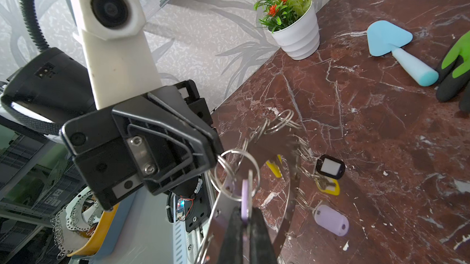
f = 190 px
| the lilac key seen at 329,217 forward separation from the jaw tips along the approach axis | 5 inches. |
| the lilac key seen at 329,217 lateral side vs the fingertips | Right. |
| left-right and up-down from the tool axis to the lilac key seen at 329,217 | 5 inches to the right and 7 inches down. |
